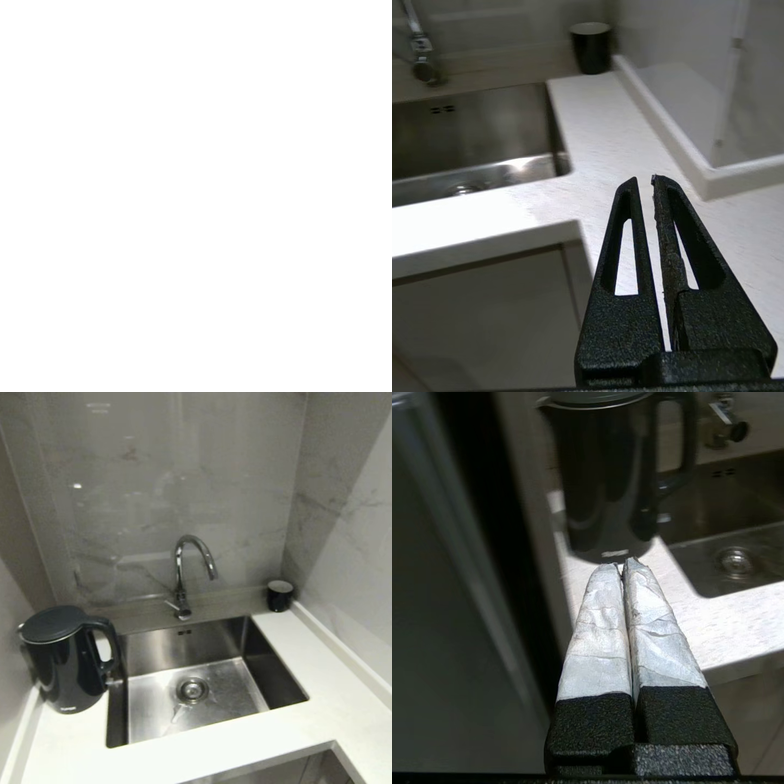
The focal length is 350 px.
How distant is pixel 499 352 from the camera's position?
681 mm

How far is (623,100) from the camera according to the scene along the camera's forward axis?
722 mm

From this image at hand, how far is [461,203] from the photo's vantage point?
1.711ft

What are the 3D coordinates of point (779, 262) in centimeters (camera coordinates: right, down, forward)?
(22.5, 7.8, 39.1)

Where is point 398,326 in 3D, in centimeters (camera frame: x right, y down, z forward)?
(-29.2, 20.2, 57.3)

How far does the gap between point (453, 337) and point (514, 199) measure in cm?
28.6

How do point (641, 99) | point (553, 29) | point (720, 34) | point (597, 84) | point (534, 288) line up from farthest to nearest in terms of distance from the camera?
1. point (553, 29)
2. point (597, 84)
3. point (641, 99)
4. point (534, 288)
5. point (720, 34)

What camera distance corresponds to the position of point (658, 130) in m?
0.60

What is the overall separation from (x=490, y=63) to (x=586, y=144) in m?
0.43

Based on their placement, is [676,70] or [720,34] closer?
[720,34]

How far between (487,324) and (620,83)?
0.56 meters

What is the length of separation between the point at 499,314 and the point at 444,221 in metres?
0.20

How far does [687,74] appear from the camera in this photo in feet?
1.59

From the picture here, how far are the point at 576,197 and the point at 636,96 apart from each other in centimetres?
29.3

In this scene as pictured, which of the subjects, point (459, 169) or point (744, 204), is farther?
point (459, 169)

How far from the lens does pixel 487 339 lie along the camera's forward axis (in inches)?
25.35

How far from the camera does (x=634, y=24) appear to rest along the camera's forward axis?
0.66 meters

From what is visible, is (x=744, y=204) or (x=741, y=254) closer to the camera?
(x=741, y=254)

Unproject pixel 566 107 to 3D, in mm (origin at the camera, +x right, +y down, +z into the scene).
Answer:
(-42, -177, 716)

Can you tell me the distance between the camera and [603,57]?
0.80m

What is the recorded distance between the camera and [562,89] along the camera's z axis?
0.79 meters

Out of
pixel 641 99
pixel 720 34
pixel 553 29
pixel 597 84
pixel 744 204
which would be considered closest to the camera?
pixel 720 34

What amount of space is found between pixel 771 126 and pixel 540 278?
407 mm
